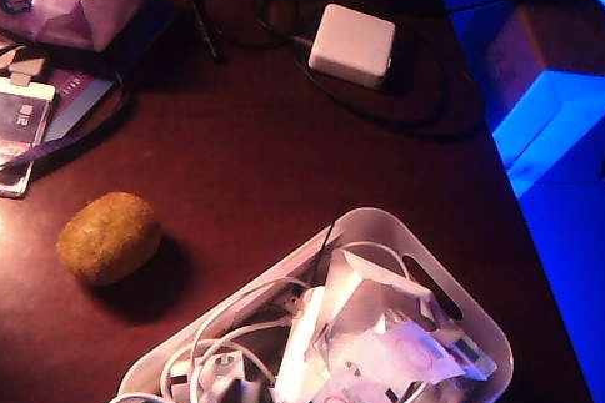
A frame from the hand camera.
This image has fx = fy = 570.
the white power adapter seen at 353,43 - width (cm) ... 7.9
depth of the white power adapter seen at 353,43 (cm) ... 58.1
